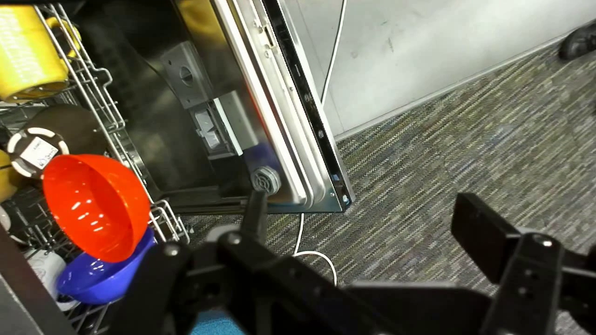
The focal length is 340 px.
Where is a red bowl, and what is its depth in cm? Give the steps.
Pixel: (96, 196)
Edges: (45, 167), (142, 235)
Apparent size = sqrt((142 - 45)^2 + (235 - 167)^2) = 118 px
Actual size ≈ 13.6 cm
Distance from the camera = focal length * actual size / apparent size = 340 * 13.6 / 118 = 39.2 cm
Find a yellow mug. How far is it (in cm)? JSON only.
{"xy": [34, 71], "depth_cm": 41.6}
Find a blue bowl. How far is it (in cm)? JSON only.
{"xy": [94, 279], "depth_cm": 46.6}
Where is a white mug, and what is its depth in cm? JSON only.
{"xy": [46, 263], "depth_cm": 48.7}
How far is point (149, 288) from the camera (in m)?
0.089
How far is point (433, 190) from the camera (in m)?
1.475
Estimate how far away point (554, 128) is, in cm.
160.6
